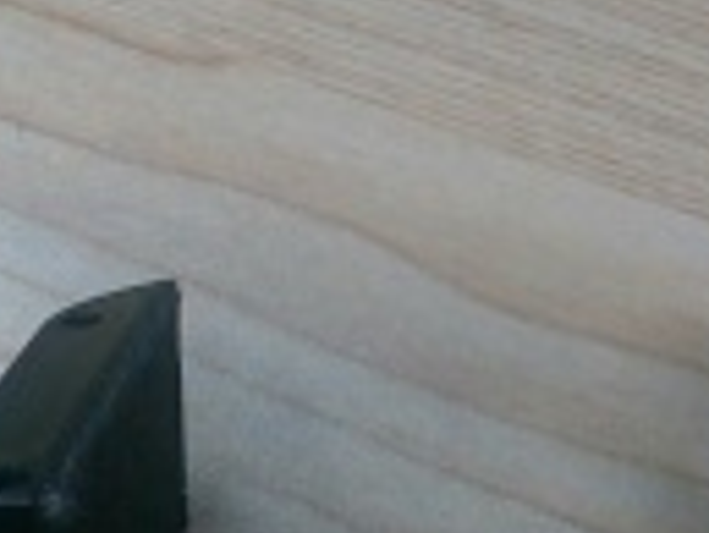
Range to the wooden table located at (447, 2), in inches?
6 in.
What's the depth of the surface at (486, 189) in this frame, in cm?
13 cm.
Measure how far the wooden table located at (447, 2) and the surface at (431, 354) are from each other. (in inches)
2 in.
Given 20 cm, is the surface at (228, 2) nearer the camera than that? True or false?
True.
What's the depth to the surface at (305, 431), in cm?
11 cm.
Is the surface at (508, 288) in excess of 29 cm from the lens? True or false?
False.
